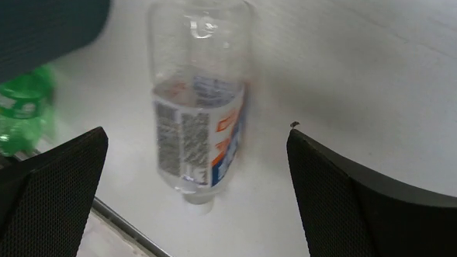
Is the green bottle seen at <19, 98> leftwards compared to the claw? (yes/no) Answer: Yes
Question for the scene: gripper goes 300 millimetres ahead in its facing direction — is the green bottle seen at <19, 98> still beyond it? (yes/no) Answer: No
